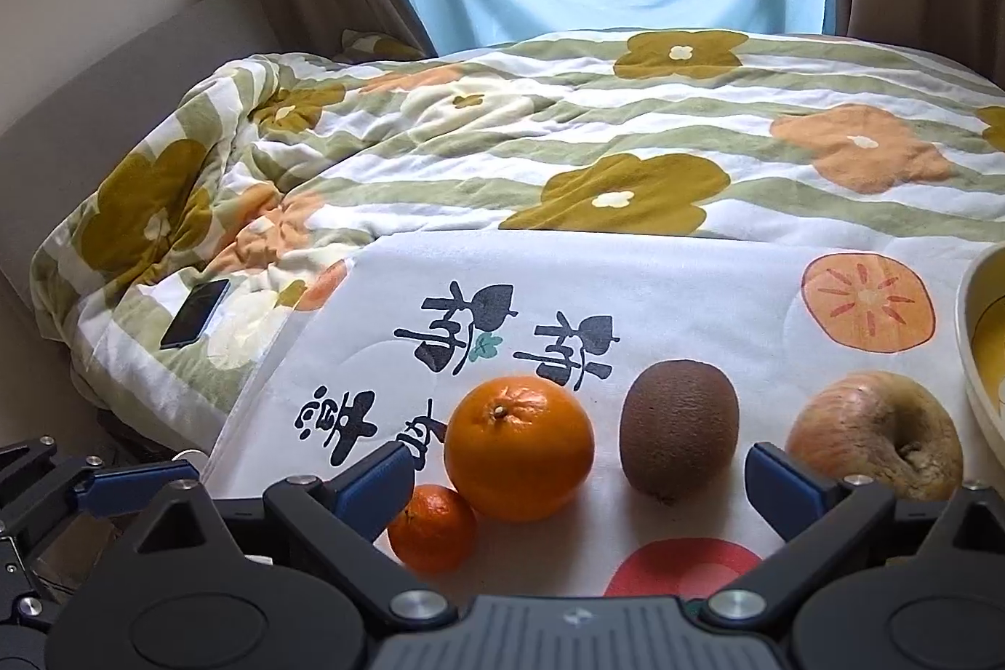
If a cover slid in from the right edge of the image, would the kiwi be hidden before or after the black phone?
before
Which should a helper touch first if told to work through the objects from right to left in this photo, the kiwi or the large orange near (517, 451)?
the kiwi
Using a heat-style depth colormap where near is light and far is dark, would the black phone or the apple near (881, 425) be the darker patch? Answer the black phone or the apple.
the black phone
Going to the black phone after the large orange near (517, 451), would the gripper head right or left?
left
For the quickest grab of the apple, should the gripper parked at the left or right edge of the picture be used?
right
